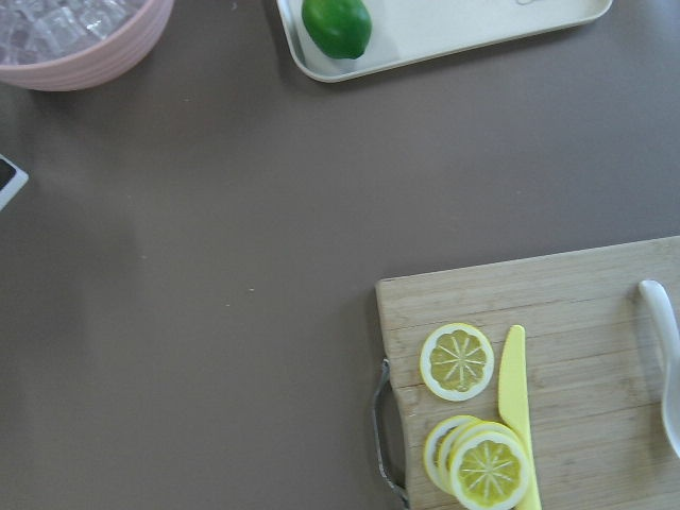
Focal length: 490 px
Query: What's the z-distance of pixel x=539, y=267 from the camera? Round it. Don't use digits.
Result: forty centimetres
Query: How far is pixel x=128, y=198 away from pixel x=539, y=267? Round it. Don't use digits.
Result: thirty-four centimetres
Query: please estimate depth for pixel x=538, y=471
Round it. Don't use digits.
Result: thirty-eight centimetres
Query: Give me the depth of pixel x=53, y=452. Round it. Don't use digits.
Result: thirty-seven centimetres
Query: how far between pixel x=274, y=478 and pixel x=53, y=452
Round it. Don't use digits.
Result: seventeen centimetres
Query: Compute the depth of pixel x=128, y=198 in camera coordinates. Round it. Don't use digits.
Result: forty-one centimetres
